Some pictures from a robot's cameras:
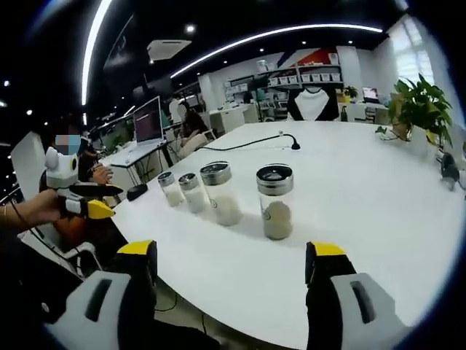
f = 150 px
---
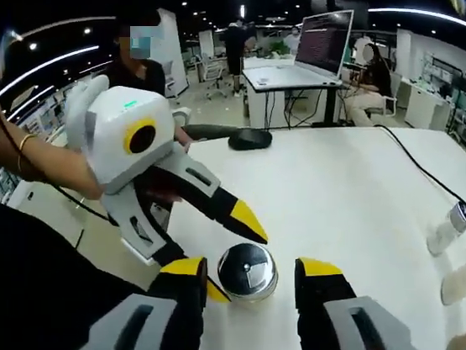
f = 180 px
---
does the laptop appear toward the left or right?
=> Right
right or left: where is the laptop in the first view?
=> Left
